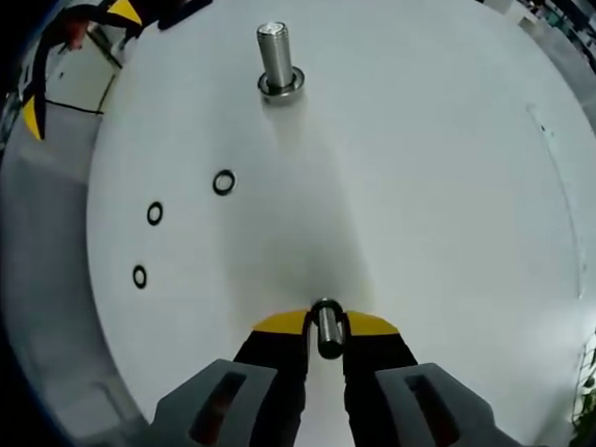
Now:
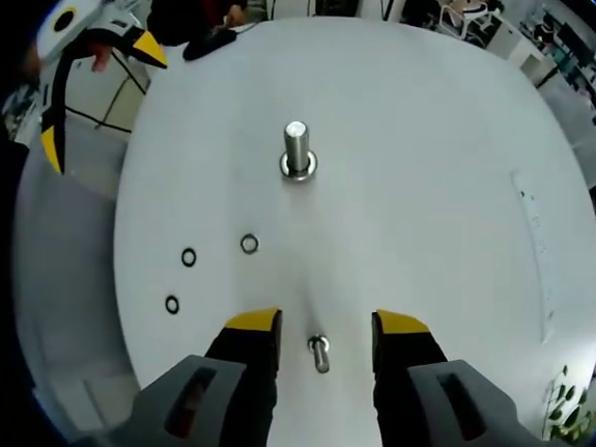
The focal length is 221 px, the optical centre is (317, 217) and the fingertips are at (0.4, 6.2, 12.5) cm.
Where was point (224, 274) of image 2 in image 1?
[195, 227]
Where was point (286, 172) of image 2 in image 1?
[266, 91]
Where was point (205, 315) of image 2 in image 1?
[178, 287]
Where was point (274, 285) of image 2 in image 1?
[257, 234]
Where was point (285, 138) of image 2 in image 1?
[259, 41]
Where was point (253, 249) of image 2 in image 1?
[228, 188]
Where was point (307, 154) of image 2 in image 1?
[290, 67]
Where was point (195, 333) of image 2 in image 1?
[168, 310]
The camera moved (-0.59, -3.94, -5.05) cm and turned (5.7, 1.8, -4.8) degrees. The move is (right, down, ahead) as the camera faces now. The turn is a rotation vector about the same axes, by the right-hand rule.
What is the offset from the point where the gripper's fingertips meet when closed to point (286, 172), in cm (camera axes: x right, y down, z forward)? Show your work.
Match in image 1: (266, 91)
Lens distortion: too large to triangulate
Estimated depth ≈ 19.9 cm
Right of the camera = (x − centre x) × depth / focal length = (286 − 317) × 19.9 / 221 = -2.8 cm
Down from the camera = (y − centre y) × depth / focal length = (172 − 217) × 19.9 / 221 = -4.1 cm
Offset = (right, down, depth) − fingertips = (-2.8, -4.1, 19.9) − (0.4, 6.2, 12.5) = (-3.2, -10.3, 7.4) cm
Between the fingers? no
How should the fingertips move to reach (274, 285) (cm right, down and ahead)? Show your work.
Match in image 1: (257, 234)
Lens distortion: too large to triangulate
Estimated depth ≈ 18.5 cm
Right of the camera ≈ -3.8 cm
Down from the camera ≈ 6.0 cm
Offset = (right, down, depth) − fingertips = (-3.8, 6.0, 18.5) − (0.4, 6.2, 12.5) = (-4.2, -0.2, 6.0) cm
Between the fingers? no
